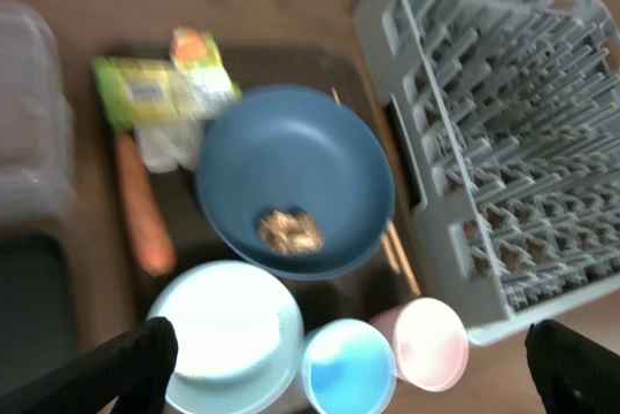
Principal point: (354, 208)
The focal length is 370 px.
<question>camera frame (x right, y down, z forward): where is the light blue cup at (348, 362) relative to the fingertip point, in mm?</question>
<answer>(-5, 108, 245)</answer>
